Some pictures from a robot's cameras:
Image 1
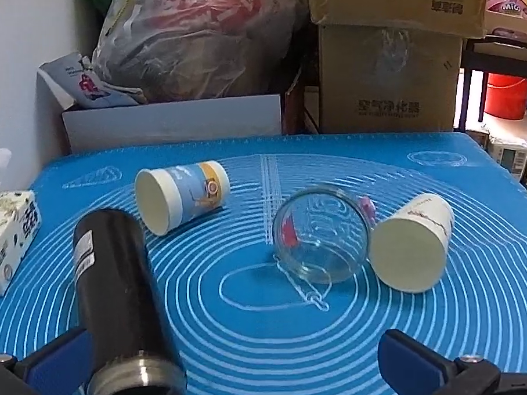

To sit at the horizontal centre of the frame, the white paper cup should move right.
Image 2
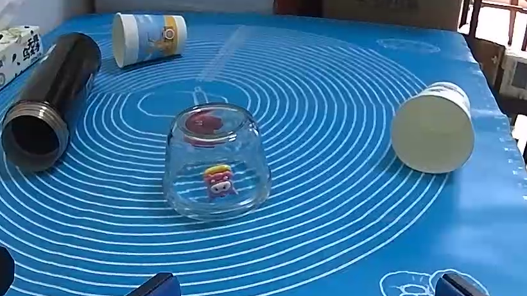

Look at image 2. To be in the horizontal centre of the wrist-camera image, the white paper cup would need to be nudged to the left.
